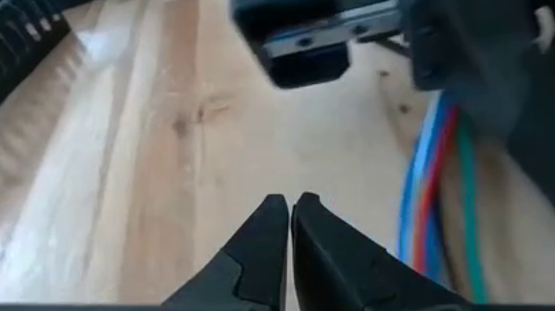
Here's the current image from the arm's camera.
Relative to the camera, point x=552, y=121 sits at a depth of 0.11m.
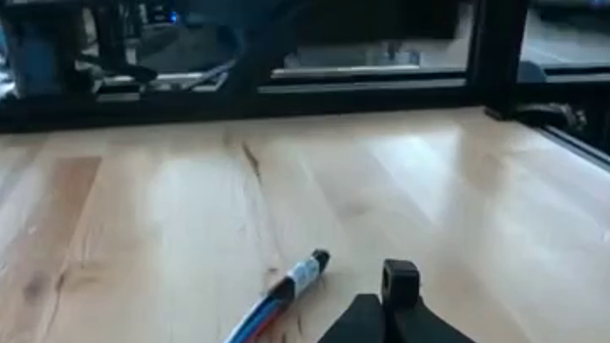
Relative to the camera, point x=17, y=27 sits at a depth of 0.41m.
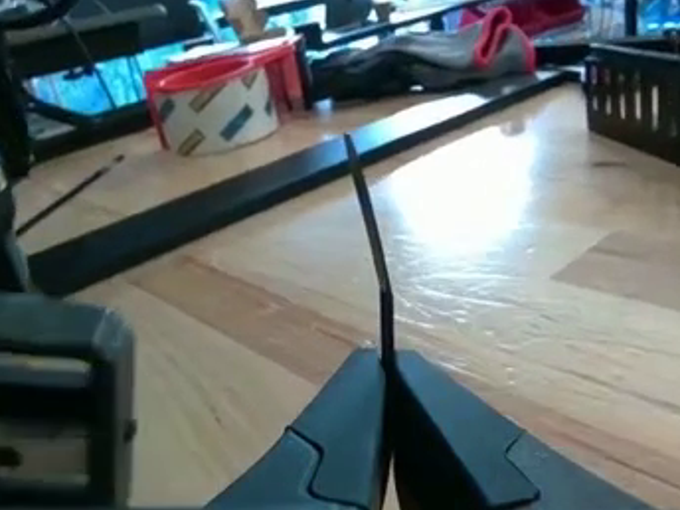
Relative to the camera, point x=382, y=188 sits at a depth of 0.34m.
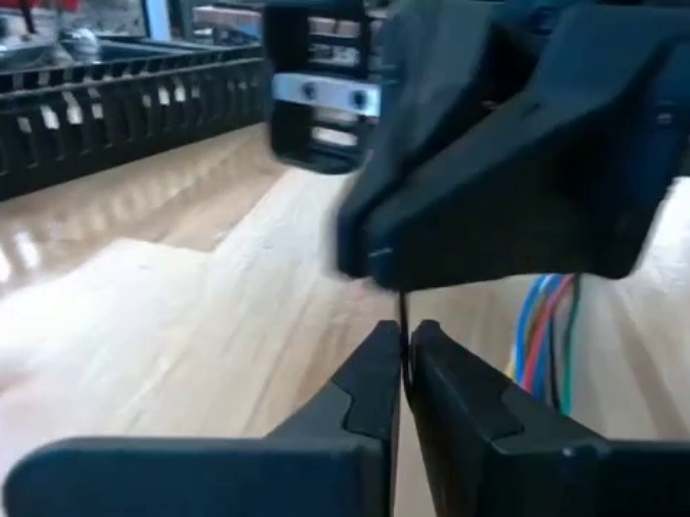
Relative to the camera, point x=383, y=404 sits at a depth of 0.07m.
